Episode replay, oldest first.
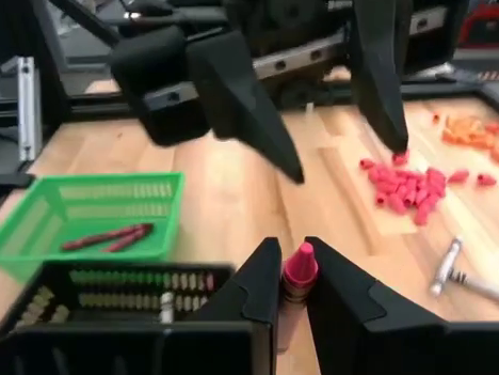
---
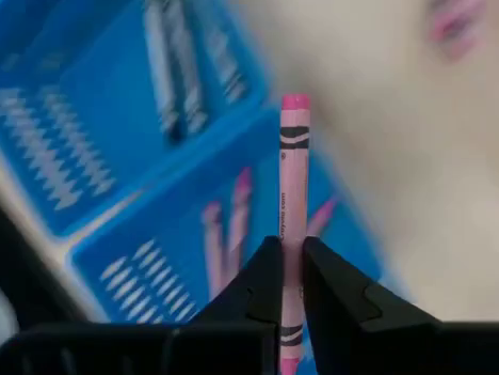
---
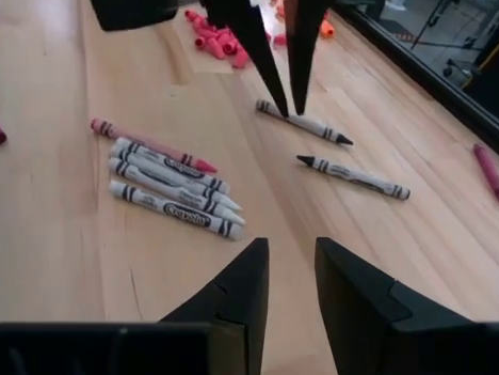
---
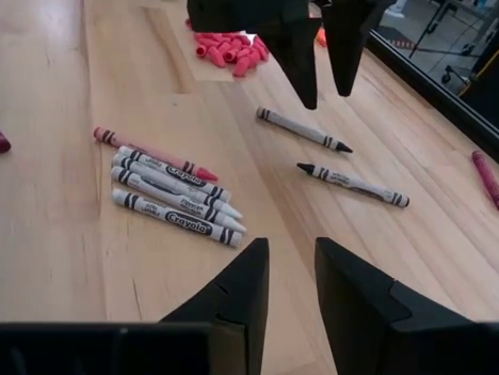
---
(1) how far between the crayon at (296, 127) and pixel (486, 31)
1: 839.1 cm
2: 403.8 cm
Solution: 2
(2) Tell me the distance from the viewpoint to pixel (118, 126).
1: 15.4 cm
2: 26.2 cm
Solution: 2
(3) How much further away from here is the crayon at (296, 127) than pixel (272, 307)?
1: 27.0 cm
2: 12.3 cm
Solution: 2
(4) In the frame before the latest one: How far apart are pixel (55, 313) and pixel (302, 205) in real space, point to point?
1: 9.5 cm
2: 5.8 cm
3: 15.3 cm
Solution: 3
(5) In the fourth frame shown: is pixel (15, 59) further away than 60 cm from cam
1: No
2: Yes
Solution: 1
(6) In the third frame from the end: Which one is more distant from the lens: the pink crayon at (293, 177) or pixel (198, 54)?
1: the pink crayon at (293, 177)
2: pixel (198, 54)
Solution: 2
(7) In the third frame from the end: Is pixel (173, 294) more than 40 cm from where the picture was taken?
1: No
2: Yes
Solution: 1
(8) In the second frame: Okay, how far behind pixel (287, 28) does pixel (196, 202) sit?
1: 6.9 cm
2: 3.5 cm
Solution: 2
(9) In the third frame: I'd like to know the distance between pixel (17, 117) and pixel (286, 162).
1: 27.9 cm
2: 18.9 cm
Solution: 2
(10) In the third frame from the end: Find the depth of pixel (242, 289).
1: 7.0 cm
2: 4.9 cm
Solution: 1
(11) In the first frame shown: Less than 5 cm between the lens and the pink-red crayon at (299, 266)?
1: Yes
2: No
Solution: 2
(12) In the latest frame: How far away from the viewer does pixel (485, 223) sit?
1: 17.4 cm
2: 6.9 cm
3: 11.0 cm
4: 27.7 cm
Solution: 4
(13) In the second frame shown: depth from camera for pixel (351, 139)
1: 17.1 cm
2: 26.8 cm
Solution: 1
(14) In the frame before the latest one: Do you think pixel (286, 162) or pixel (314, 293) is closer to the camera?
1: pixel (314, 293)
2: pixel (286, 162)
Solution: 1
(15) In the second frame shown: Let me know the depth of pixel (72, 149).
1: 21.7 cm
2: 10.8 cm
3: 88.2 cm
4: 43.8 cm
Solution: 1
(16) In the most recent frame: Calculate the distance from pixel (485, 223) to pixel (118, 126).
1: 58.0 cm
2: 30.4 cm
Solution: 2
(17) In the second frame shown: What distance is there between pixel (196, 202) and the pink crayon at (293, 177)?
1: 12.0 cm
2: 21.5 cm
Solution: 1
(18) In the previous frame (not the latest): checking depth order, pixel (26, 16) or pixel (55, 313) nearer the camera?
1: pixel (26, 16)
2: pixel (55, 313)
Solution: 2
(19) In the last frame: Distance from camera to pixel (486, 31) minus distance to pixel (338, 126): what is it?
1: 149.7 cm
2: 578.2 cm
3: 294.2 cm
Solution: 3
